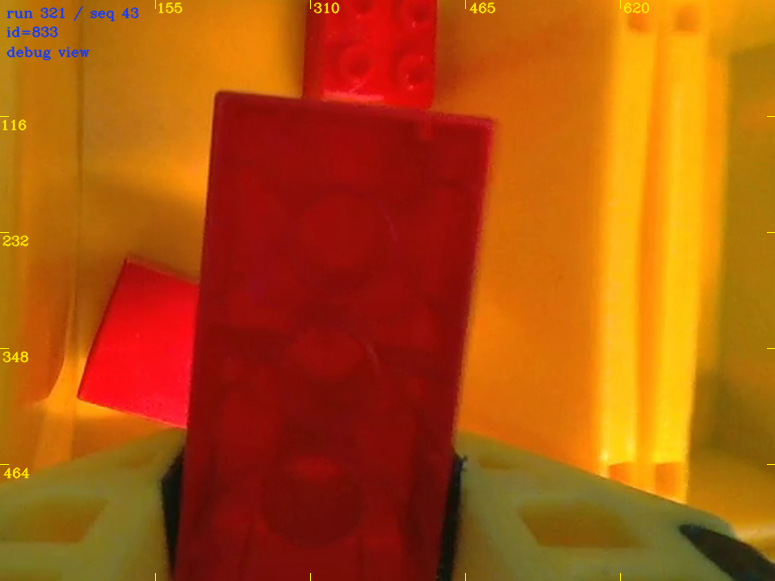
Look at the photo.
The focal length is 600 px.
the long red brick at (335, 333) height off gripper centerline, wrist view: Up by 3.1 centimeters.
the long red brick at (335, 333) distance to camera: 7.1 centimeters.
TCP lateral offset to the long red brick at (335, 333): Right by 0.3 centimeters.
